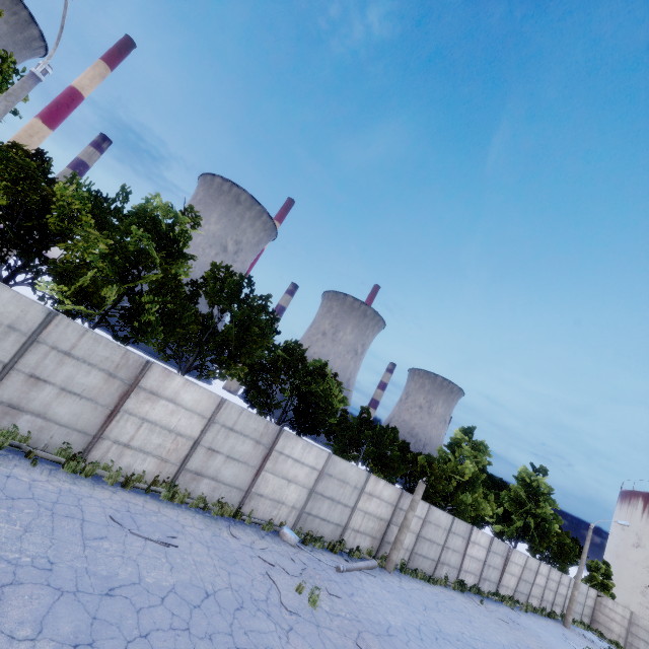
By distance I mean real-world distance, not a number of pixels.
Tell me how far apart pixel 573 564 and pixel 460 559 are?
28.6 metres

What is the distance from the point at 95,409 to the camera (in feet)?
34.1

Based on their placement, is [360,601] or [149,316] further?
[149,316]

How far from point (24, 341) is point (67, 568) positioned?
6.41m

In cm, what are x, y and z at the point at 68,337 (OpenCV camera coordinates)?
(-779, 39, 988)

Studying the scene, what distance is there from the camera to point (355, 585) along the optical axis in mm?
12742

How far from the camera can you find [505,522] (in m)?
32.7

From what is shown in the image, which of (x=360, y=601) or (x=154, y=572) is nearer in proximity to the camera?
(x=154, y=572)

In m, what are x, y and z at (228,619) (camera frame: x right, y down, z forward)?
(-2.16, 6.63, 7.30)

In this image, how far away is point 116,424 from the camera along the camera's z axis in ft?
35.3

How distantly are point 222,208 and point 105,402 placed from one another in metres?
76.4

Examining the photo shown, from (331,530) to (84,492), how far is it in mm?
11149

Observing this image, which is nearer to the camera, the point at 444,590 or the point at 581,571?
the point at 444,590

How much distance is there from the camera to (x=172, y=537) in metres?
9.13

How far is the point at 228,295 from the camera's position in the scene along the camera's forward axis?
16359mm

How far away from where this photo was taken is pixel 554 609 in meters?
30.4

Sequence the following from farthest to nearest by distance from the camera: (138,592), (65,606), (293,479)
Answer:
1. (293,479)
2. (138,592)
3. (65,606)

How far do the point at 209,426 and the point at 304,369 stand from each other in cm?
801

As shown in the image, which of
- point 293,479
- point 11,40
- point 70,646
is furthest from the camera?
point 11,40

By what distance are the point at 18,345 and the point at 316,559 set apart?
42.3 feet

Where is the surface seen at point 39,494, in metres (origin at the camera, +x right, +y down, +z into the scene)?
(-6.92, 4.12, 7.86)

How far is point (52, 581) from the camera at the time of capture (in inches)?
229

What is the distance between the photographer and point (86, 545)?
7.12m
